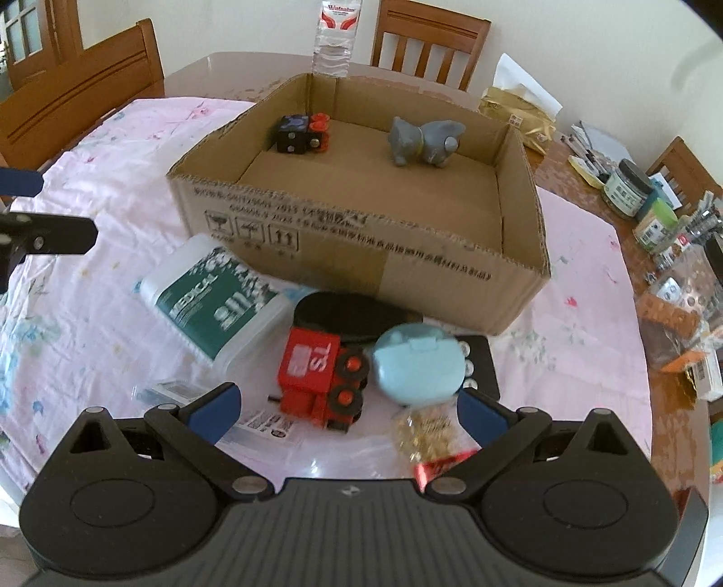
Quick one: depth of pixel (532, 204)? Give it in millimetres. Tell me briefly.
Relative to the camera, pixel (532, 204) sits at a depth of 219 mm.

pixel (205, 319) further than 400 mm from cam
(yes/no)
no

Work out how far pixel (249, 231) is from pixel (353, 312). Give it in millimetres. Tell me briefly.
From pixel (249, 231) to pixel (353, 312) it is 87 mm.

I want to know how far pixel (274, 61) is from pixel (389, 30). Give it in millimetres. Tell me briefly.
As the crow flies, pixel (274, 61) to pixel (389, 30) is 651 mm.

